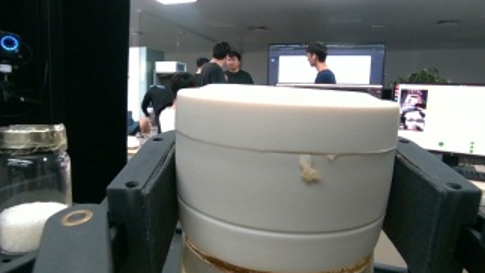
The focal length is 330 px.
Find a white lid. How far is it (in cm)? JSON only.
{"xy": [287, 168], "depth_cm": 6.5}
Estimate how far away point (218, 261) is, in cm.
7.3
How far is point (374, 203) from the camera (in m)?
0.073
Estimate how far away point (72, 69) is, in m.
1.391
